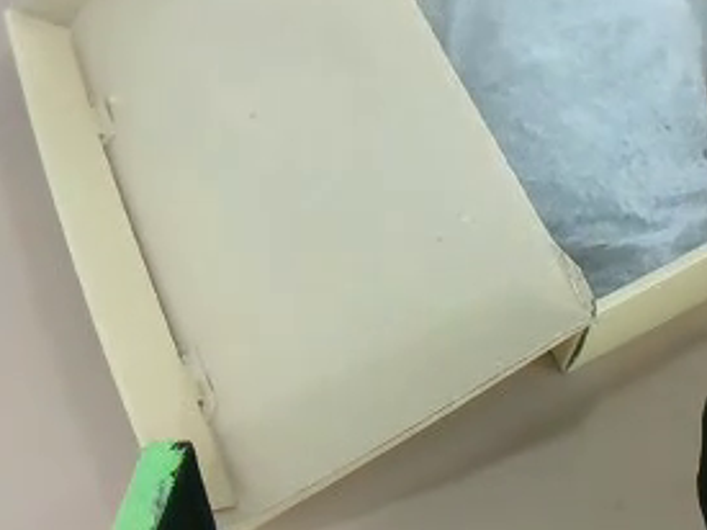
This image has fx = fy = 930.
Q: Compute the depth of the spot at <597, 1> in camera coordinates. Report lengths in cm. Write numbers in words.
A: Forty-one centimetres.
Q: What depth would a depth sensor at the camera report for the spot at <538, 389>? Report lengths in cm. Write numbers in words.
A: Forty-six centimetres.
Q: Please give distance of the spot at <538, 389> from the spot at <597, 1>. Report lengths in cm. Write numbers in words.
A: Nineteen centimetres.
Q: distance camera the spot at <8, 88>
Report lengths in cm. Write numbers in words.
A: Fifty-six centimetres.
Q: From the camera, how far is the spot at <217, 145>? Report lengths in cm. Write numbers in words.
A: Forty-seven centimetres.
